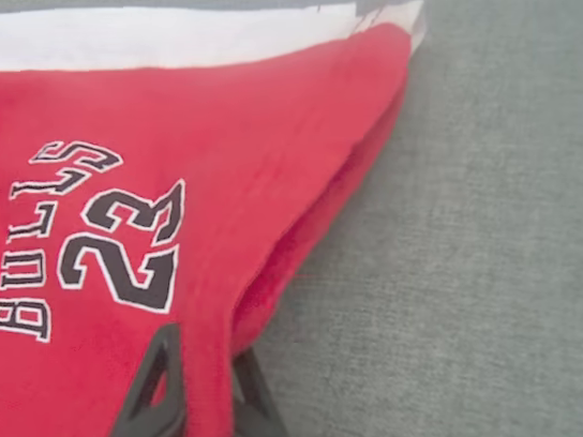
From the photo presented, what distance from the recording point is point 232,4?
0.708 feet

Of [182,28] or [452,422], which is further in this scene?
[182,28]

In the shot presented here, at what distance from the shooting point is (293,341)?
0.130 meters

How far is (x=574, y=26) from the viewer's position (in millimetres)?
176

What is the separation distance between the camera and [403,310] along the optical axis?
131 mm

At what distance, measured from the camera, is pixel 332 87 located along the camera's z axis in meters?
0.143

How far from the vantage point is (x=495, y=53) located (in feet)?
0.573

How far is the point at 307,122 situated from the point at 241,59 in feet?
0.148

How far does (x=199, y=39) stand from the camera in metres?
0.176

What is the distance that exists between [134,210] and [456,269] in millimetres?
78

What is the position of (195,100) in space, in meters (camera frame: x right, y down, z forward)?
(-0.027, -0.034, 0.152)

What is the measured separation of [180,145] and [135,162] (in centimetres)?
1.3

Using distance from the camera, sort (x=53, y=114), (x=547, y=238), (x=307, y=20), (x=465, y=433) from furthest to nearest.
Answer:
(x=307, y=20)
(x=53, y=114)
(x=547, y=238)
(x=465, y=433)

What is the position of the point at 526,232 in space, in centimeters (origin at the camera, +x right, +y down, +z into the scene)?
(5.5, 0.4, 13.8)

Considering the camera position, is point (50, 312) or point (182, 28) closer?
point (50, 312)

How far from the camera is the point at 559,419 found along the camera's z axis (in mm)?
114

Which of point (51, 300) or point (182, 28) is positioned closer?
point (51, 300)

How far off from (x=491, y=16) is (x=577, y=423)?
0.126 meters

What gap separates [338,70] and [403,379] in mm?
80

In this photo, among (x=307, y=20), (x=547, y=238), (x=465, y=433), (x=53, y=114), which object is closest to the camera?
(x=465, y=433)

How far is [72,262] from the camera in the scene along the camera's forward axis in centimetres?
12.0

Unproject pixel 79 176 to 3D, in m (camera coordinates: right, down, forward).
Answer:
(-0.057, -0.012, 0.137)

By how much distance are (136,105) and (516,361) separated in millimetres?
118
